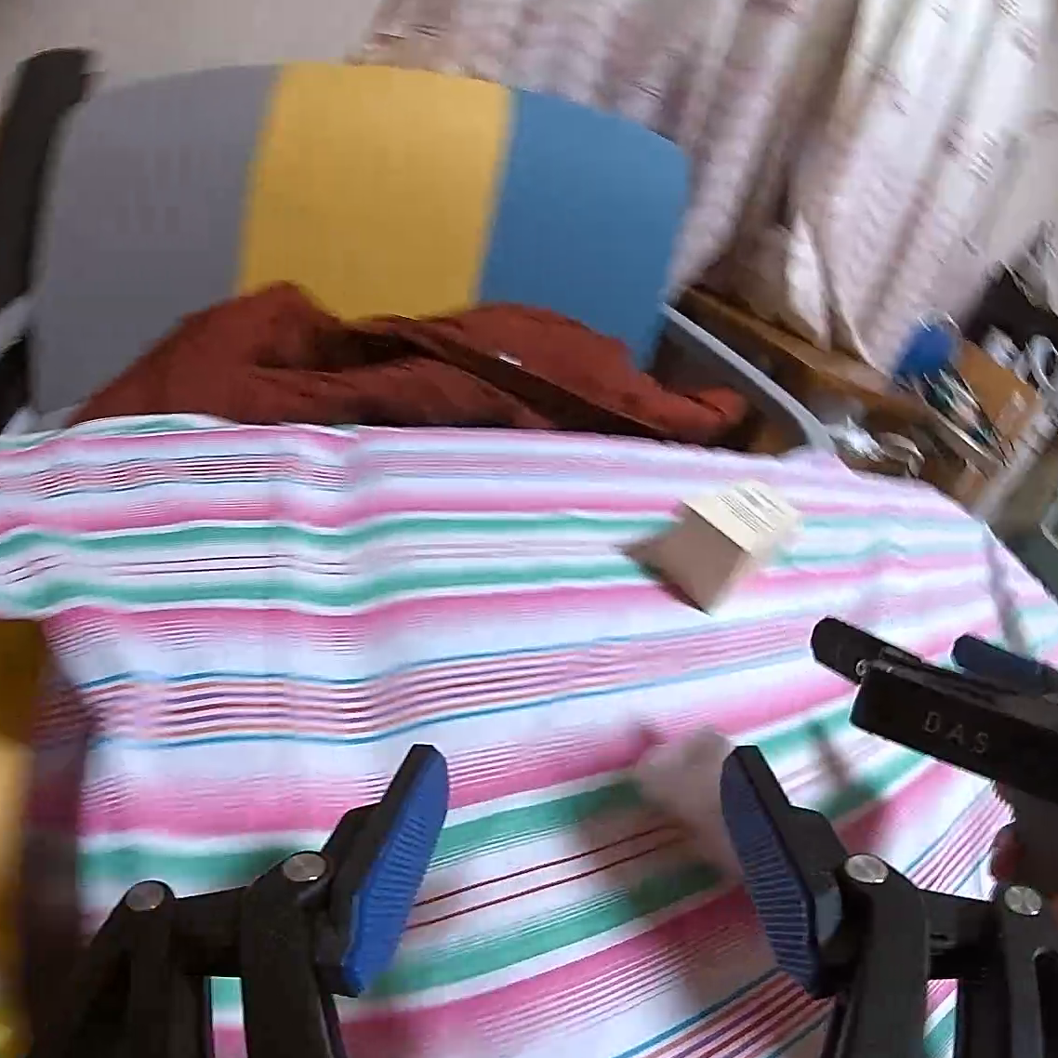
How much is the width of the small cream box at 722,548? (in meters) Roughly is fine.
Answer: About 0.05 m
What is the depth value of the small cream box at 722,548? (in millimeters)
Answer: About 320 mm
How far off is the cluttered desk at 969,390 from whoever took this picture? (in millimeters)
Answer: About 1665 mm
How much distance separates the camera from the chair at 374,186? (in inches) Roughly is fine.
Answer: About 25 in
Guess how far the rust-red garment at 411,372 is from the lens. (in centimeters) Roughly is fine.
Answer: About 47 cm
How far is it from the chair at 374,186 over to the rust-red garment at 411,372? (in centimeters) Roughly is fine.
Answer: About 46 cm
